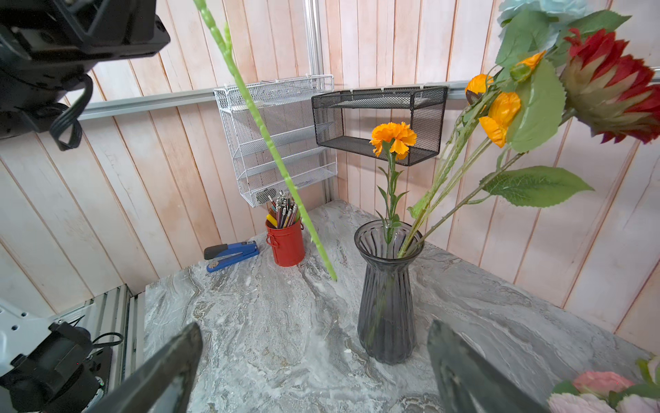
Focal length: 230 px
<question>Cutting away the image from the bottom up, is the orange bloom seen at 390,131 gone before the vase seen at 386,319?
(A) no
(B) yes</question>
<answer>(A)</answer>
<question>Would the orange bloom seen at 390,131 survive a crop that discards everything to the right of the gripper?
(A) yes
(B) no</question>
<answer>(B)</answer>
